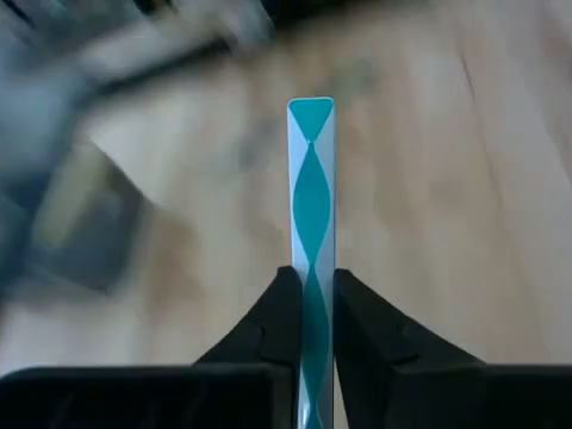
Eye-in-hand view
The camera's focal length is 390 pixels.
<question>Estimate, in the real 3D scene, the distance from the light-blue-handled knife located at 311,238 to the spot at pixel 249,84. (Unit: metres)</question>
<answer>Approximately 0.413 m</answer>
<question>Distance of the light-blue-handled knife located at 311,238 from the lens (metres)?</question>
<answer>Approximately 0.095 m</answer>
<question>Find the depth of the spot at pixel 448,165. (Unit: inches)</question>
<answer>Approximately 12.1 in</answer>
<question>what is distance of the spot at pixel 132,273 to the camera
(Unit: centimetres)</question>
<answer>Approximately 38.5 cm</answer>
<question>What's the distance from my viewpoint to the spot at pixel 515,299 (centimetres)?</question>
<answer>Approximately 24.2 cm</answer>
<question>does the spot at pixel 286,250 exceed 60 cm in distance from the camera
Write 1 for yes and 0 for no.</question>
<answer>0</answer>
